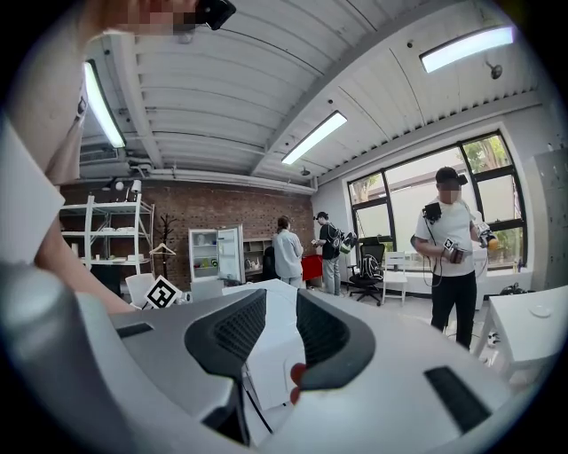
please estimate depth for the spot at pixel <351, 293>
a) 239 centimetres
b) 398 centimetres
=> a) 239 centimetres
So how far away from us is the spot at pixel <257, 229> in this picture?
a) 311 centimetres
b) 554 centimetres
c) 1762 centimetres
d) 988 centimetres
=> a) 311 centimetres
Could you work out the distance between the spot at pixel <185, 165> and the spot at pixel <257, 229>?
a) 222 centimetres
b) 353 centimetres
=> a) 222 centimetres
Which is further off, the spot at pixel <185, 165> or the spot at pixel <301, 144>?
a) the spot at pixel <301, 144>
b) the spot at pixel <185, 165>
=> b) the spot at pixel <185, 165>
